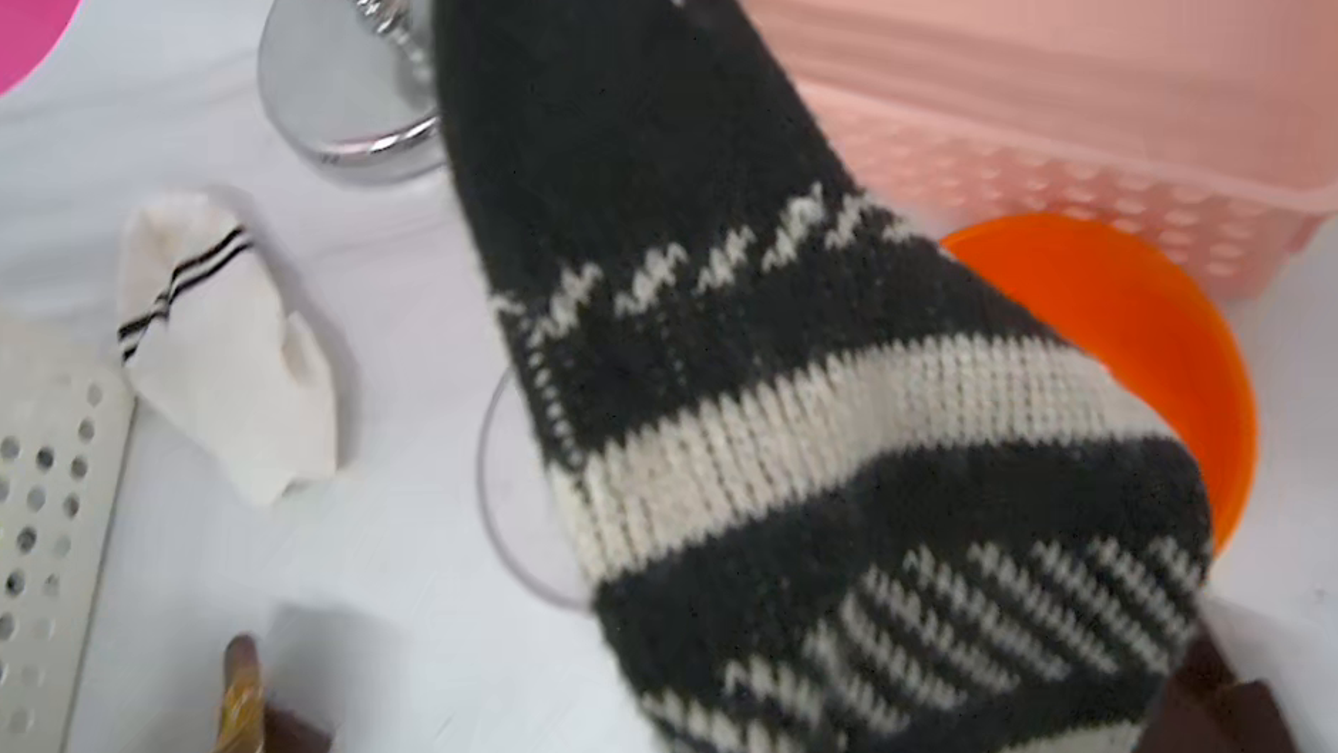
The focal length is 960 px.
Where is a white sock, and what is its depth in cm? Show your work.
Location: (225, 357)
Opposite edges: (145, 400), (287, 310)
Size in pixels = sqrt((287 - 145)^2 + (400 - 310)^2) = 168 px
True size: about 7.6 cm
Depth = focal length * true size / size in pixels = 960 * 7.6 / 168 = 43.4 cm
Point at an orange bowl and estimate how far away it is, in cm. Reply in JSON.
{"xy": [1071, 268], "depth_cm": 29.2}
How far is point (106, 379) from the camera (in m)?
0.414
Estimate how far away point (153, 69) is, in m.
0.515
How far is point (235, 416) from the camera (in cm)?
40.0
